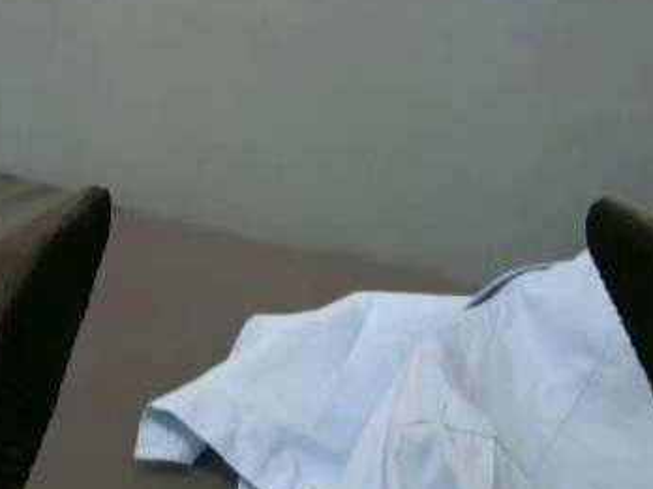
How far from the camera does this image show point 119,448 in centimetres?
50.5

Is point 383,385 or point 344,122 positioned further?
point 344,122

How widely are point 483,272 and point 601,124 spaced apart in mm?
209

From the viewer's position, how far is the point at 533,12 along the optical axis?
0.777m

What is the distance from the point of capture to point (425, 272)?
2.827ft

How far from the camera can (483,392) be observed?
19.97 inches

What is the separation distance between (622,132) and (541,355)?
38.3 cm

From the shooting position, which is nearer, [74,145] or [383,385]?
[383,385]

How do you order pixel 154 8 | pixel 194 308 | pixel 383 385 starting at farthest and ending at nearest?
pixel 154 8, pixel 194 308, pixel 383 385

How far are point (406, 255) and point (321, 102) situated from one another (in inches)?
7.86

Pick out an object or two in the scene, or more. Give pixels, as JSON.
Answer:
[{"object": "shirt", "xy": [490, 456]}]

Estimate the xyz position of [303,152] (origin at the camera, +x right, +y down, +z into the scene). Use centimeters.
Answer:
(-3.3, -9.5, 84.0)

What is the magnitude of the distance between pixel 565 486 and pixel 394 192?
419 millimetres

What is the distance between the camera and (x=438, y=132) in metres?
0.819

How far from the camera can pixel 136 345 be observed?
23.84 inches

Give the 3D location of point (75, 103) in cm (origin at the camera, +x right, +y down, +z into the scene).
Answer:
(-35.7, -15.0, 84.7)

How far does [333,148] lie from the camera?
0.835 m

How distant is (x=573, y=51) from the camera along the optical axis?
78.5 cm
